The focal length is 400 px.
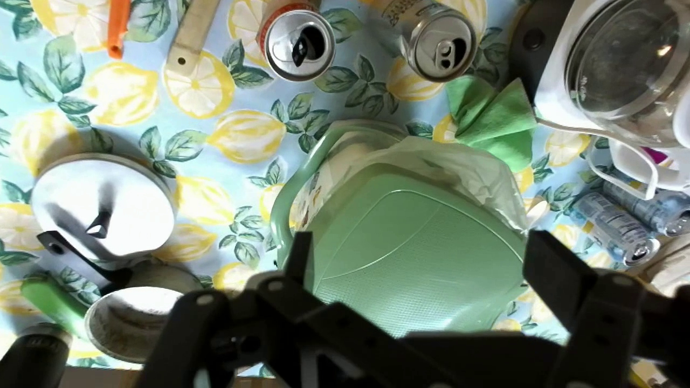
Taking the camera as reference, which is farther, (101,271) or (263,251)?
(263,251)

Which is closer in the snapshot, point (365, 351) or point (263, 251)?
point (365, 351)

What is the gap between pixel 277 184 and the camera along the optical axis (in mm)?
527

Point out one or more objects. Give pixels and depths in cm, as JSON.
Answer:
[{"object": "green cloth", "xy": [492, 120], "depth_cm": 48.7}, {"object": "pot lid", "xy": [103, 205], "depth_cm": 47.1}]

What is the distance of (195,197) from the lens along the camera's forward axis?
514mm

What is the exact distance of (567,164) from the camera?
0.602 metres

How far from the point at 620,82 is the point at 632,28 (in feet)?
0.191

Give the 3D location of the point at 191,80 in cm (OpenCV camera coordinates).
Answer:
(-17.2, -12.8, 43.4)

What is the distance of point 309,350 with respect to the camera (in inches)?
3.69

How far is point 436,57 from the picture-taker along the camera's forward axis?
0.315m

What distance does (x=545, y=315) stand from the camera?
0.813 meters

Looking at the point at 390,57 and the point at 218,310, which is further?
the point at 390,57

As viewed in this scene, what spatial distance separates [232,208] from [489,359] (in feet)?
1.593

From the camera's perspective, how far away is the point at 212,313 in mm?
102

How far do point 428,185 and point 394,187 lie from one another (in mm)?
27

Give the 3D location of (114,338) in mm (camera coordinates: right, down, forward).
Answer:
(-347, 211, 588)

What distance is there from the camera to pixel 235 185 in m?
0.515

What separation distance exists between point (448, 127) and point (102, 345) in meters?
0.568
